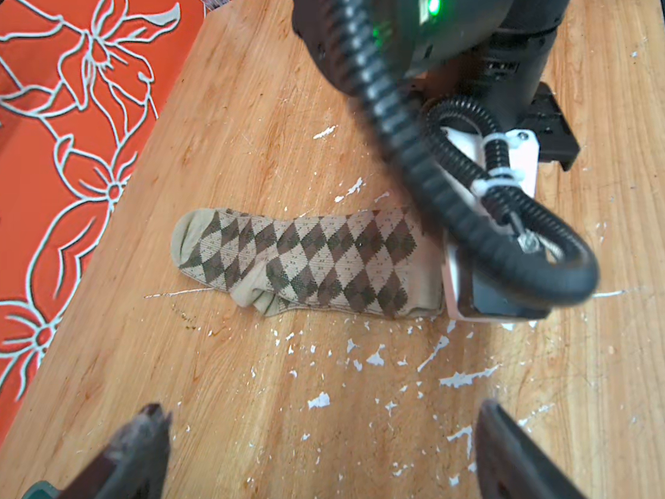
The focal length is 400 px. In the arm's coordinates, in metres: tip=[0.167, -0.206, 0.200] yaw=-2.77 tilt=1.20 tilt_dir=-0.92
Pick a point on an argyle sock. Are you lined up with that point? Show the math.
Argyle sock: at (363, 260)
Going straight down, the gripper lands at: (508, 476)
Error right in the picture ≈ -0.070 m
Error up in the picture ≈ 0.141 m
Picture right, in the arm's axes = (cos(yaw), sin(yaw)) = (cos(-2.77), sin(-2.77)) = (-0.932, -0.363)
Picture up, in the arm's axes = (-sin(yaw), cos(yaw)) = (0.363, -0.932)
Move = error right * picture right + error up * picture up = -0.070 * (-0.932, -0.363) + 0.141 * (0.363, -0.932) = (0.116, -0.106) m
New position = tip + move = (0.167, -0.206) + (0.116, -0.106) = (0.283, -0.312) m
Length of the move = sqrt(0.116^2 + (-0.106)^2) = 0.157 m
Lined up (within 0.02 m)? 0.157 >= 0.02, so no
